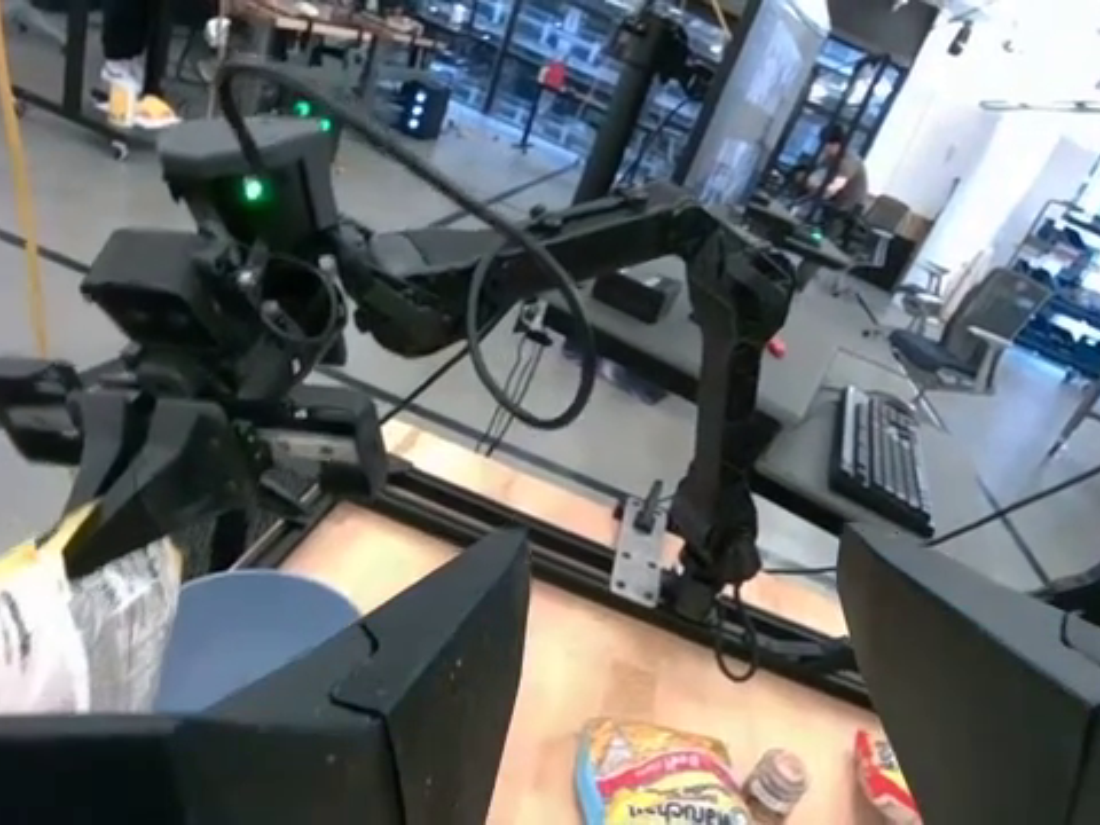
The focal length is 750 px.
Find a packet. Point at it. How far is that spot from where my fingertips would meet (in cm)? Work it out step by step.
Where the fingertips would meet: pixel (679, 550), depth ≈ 11.0 cm
Packet: pixel (654, 771), depth ≈ 54.5 cm
Forward = object depth - fingertip depth = 54.5 - 11.0 = 43.5 cm
Right of the fingertips ≈ 2.2 cm
Down from the fingertips ≈ 23.9 cm
Straight-line distance = √(forward² + right² + down²) = √(43.5² + 2.2² + 23.9²) = 49.7 cm
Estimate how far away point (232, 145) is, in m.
0.34
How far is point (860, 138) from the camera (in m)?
5.01
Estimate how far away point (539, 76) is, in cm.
513.5
